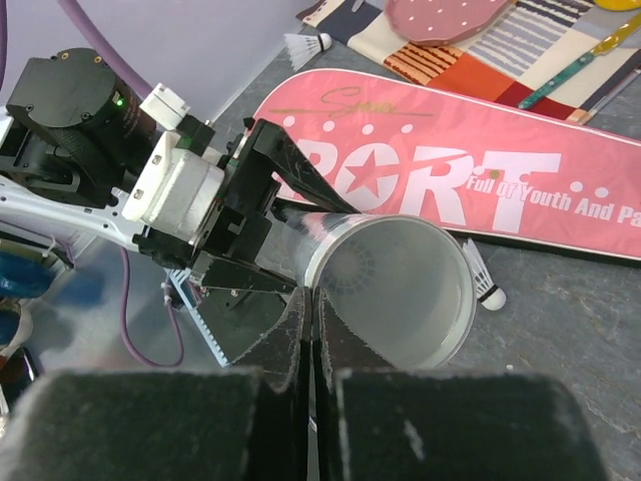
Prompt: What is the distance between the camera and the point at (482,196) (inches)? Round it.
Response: 18 in

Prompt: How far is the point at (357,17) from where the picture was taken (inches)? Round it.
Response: 27 in

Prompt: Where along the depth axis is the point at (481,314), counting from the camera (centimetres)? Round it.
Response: 45 cm

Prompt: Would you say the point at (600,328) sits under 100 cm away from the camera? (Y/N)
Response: Y

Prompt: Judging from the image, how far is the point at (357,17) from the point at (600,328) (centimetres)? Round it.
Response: 61 cm

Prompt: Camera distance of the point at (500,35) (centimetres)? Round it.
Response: 56 cm

